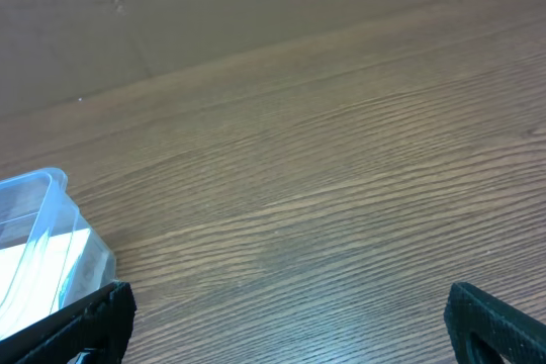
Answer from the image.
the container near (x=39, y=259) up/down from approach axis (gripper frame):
2.8 inches down.
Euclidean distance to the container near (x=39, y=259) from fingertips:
8.4 inches.
